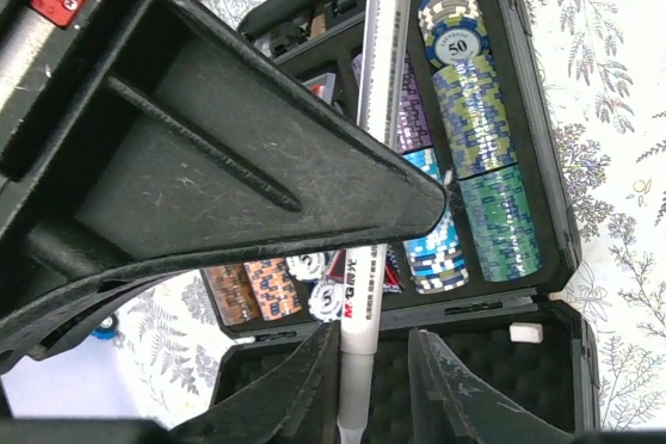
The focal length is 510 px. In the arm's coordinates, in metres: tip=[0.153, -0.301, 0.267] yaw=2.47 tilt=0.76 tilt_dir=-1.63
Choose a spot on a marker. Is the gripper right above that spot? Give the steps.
Marker: pixel (355, 349)
Where the gripper would land: (380, 344)
Gap right in the picture ~ 0.003 m
Gap up in the picture ~ 0.005 m
Picture right, in the arm's axes = (cos(yaw), sin(yaw)) = (cos(2.47), sin(2.47)) = (-0.783, 0.622)
Picture up, in the arm's axes = (-sin(yaw), cos(yaw)) = (-0.622, -0.783)
Move = gap right * picture right + gap up * picture up = 0.003 * (-0.783, 0.622) + 0.005 * (-0.622, -0.783) = (-0.005, -0.002) m
Target = tip + move = (0.153, -0.301) + (-0.005, -0.002) = (0.148, -0.303) m
Length of the move = sqrt((-0.005)**2 + (-0.002)**2) = 0.005 m
Lined up (within 0.02 m)? 0.005 < 0.02, so yes
